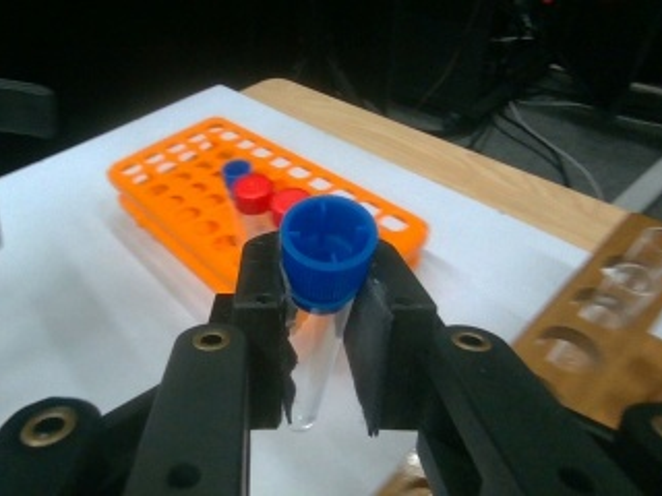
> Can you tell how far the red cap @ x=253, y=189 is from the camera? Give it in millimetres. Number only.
218
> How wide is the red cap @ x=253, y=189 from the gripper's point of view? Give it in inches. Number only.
0.7
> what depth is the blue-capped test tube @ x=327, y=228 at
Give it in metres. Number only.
0.085
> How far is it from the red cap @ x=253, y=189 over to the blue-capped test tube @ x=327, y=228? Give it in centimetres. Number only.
13.7
